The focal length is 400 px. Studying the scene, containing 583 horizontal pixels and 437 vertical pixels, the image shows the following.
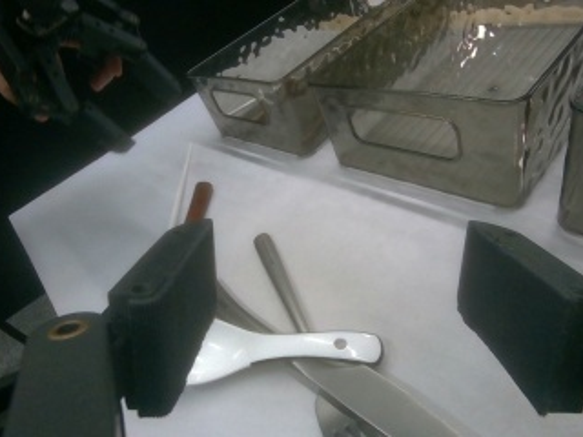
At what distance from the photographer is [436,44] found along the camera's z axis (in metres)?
0.398

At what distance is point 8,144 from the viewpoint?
3.467ft

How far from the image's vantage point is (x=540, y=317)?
0.075 metres

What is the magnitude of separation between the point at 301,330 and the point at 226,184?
0.190 metres

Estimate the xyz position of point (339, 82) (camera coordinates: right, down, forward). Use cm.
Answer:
(3.8, -10.8, 31.3)

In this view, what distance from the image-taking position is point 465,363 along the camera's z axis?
0.609 ft

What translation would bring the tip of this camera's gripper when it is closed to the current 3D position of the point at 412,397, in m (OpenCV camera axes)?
(0.042, 0.073, 0.062)

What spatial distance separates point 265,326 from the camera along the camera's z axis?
23.7 cm

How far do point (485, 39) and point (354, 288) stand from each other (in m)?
0.325

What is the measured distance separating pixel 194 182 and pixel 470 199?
0.855ft

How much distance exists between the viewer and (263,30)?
464 millimetres

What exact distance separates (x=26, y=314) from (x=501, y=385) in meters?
1.463

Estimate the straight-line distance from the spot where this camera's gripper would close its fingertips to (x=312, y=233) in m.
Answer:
0.176

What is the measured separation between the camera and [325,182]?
32.6 cm

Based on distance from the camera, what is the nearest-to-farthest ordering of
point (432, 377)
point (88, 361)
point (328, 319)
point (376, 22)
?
point (88, 361)
point (432, 377)
point (328, 319)
point (376, 22)

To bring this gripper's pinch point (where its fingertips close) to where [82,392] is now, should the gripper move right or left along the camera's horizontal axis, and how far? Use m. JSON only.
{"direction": "left", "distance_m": 0.040}

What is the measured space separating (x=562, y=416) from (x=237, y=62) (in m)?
0.429

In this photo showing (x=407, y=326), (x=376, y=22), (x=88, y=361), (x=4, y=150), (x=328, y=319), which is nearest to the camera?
(x=88, y=361)

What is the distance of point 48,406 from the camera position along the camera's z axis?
52 mm

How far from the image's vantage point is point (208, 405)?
0.217m

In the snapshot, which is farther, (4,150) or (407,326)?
(4,150)

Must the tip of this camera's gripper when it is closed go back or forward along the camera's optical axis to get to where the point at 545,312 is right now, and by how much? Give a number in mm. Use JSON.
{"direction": "back", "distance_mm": 39}

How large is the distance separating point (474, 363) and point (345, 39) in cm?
27.9

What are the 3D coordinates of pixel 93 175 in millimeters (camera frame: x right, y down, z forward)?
(-246, -53, 499)

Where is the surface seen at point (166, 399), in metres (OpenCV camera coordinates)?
(-0.023, 0.034, 0.074)

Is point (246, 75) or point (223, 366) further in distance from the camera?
point (246, 75)
